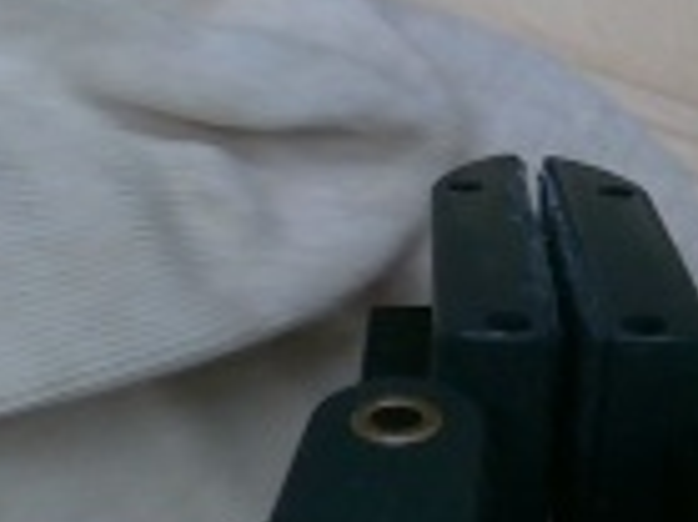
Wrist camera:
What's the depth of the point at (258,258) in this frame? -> I'd say 10.4 centimeters.
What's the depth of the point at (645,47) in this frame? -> I'd say 14.1 centimeters.
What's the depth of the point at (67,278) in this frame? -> I'd say 10.0 centimeters.
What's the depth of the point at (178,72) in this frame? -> I'd say 10.9 centimeters.
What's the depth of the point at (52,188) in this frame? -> I'd say 10.3 centimeters.
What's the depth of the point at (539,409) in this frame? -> I'd say 7.6 centimeters.
